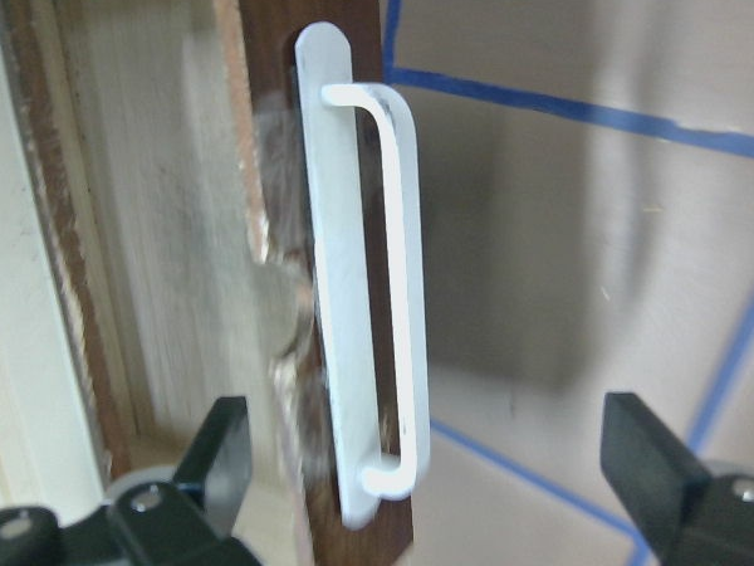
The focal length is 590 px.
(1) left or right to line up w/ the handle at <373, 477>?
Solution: left
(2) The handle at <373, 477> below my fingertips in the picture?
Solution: yes
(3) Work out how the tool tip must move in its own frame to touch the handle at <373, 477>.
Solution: left: 1.6 cm, down: 6.4 cm, forward: 6.7 cm
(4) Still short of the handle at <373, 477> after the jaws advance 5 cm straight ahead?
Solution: yes
